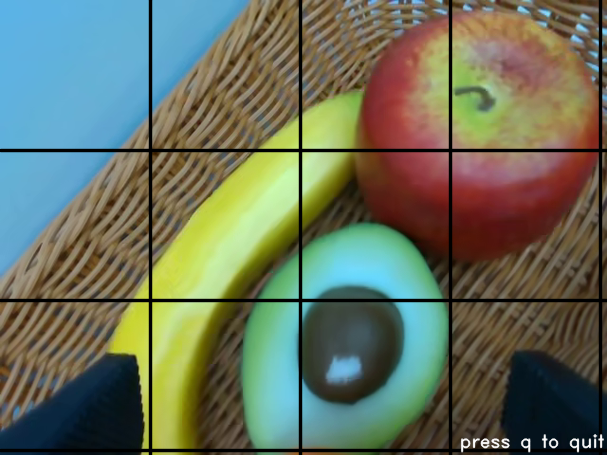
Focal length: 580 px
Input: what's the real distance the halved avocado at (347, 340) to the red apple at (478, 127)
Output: 0.070 meters
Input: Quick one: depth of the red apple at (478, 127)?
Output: 0.162 meters
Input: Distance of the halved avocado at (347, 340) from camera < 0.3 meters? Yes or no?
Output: yes
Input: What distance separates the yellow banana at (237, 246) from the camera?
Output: 0.194 meters
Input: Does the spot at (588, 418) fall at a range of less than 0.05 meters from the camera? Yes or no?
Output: no
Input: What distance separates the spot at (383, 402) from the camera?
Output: 0.164 meters
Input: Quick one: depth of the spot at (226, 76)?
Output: 0.216 meters
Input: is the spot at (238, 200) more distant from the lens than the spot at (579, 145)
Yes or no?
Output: yes
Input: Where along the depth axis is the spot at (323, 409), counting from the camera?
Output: 0.163 meters
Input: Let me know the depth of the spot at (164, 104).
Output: 0.210 meters
